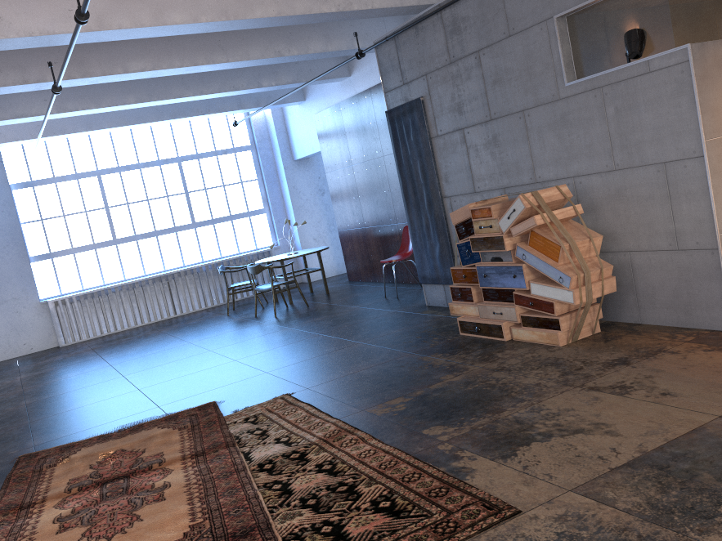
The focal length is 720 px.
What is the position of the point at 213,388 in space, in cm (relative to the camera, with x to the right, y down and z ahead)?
(-145, 117, 717)

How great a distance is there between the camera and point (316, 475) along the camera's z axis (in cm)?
427

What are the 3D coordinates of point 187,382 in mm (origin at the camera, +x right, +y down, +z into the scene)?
(-1836, 1192, 7703)

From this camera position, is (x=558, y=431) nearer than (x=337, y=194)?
Yes

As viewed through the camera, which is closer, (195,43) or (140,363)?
(195,43)

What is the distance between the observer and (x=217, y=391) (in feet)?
23.1

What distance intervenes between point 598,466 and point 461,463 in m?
0.75

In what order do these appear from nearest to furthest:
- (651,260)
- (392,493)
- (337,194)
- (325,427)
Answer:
(392,493) < (325,427) < (651,260) < (337,194)

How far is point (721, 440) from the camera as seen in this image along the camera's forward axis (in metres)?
3.60

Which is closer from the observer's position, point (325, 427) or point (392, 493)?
point (392, 493)

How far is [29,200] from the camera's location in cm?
1310

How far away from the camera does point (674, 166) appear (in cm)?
550

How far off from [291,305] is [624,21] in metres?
7.55

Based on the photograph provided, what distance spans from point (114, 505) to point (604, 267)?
4057 mm

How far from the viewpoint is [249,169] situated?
48.9 feet

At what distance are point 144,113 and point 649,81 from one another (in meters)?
9.05

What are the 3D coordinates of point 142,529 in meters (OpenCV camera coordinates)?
(-1.19, 1.42, 3.98)

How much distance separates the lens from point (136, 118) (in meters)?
12.2

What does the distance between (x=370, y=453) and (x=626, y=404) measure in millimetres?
1591

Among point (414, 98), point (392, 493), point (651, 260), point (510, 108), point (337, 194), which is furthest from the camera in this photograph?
point (337, 194)

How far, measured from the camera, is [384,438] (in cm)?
470

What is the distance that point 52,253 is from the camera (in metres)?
13.3

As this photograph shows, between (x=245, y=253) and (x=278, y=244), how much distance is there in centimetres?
77
